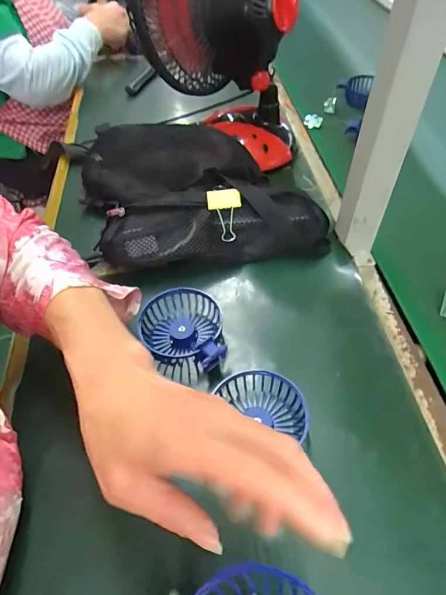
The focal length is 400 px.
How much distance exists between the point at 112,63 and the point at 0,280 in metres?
0.847

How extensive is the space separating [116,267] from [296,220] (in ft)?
0.744

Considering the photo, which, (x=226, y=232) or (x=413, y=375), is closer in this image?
(x=413, y=375)

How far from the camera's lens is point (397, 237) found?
2.066 ft

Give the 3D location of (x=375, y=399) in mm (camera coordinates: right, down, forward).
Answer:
(148, 99, 389)

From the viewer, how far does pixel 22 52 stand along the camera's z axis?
745 mm

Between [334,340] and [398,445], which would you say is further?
[334,340]

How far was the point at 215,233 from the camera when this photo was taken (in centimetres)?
49.1

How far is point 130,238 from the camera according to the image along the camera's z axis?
47.0 centimetres

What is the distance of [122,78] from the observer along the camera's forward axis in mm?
992

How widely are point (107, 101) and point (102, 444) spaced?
3.638ft

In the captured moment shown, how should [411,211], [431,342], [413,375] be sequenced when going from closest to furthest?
1. [413,375]
2. [431,342]
3. [411,211]

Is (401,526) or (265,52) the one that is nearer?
(401,526)

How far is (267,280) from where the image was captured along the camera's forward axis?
0.488 meters

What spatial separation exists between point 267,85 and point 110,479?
0.556 meters

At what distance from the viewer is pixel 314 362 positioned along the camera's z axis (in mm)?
420

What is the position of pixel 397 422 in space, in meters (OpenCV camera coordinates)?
(0.163, 0.117, 0.374)

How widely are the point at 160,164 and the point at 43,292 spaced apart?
1.035 ft

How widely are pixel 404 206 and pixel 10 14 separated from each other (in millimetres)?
778

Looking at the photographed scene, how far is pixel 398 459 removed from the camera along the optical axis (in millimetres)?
354

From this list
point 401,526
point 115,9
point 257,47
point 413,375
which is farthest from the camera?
point 115,9

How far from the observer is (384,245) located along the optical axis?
2.102 feet

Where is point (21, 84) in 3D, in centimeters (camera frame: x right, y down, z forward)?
(-37.2, -39.5, 74.0)
